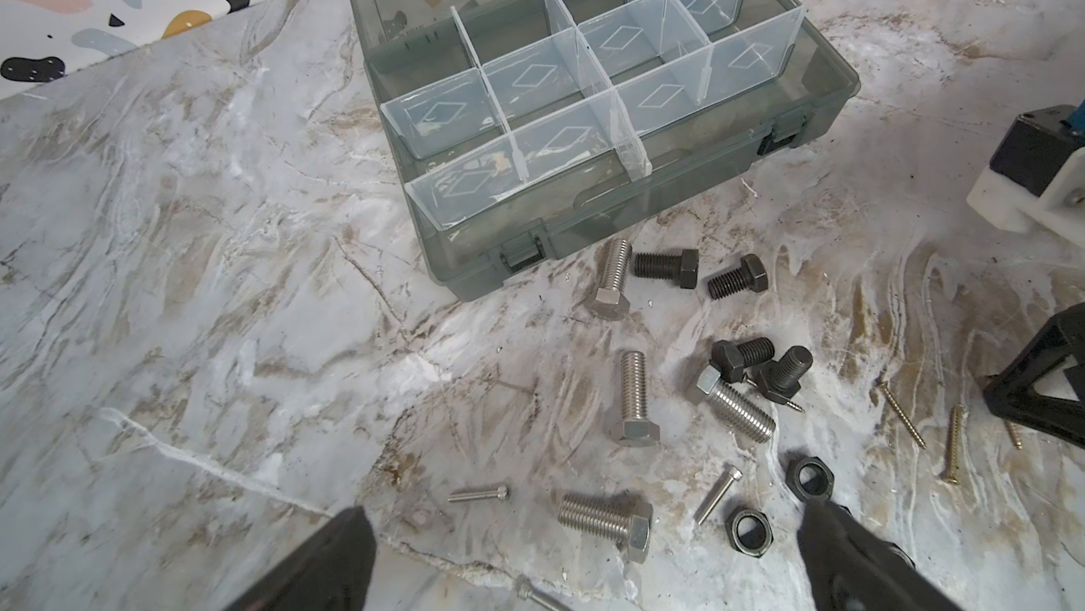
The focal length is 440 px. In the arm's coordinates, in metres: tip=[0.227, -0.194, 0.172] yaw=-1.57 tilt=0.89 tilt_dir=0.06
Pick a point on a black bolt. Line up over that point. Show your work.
Black bolt: at (742, 278)
Where the gripper would land: (605, 513)
Offset right in the image: about 0.088 m
Offset up in the image: about 0.123 m
Image right, in the arm's axes = (cos(yaw), sin(yaw)) = (cos(-1.57), sin(-1.57)) = (0.001, -1.000)
Image up, in the arm's axes = (-sin(yaw), cos(yaw)) = (1.000, 0.001)
Move = offset right * image right + offset up * image up = 0.088 * (0.001, -1.000) + 0.123 * (1.000, 0.001) = (0.123, -0.088) m
Target = tip + move = (0.227, -0.194) + (0.123, -0.088) = (0.350, -0.282) m
Length of the move = sqrt(0.123^2 + (-0.088)^2) = 0.151 m
Lined up already (within 0.02 m)? 0.151 >= 0.02, so no
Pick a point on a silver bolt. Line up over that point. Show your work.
Silver bolt: at (733, 473)
Where the gripper would land: (605, 513)
Offset right in the image: about 0.071 m
Offset up in the image: about 0.018 m
Image right, in the arm's axes = (cos(yaw), sin(yaw)) = (cos(-1.57), sin(-1.57)) = (0.001, -1.000)
Image up, in the arm's axes = (-sin(yaw), cos(yaw)) = (1.000, 0.001)
Move = offset right * image right + offset up * image up = 0.071 * (0.001, -1.000) + 0.018 * (1.000, 0.001) = (0.018, -0.071) m
Target = tip + move = (0.227, -0.194) + (0.018, -0.071) = (0.245, -0.265) m
Length of the move = sqrt(0.018^2 + (-0.071)^2) = 0.073 m
Lined up already (within 0.02 m)? 0.073 >= 0.02, so no
